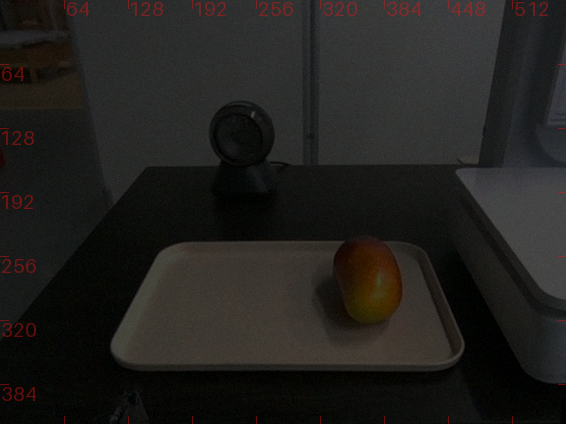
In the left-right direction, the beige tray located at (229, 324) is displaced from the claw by 7.6 centimeters to the left.
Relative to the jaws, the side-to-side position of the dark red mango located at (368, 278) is 5.0 centimeters to the right.
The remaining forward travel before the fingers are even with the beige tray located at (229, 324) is 32.1 centimeters.
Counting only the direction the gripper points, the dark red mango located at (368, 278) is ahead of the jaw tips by 32.0 centimeters.
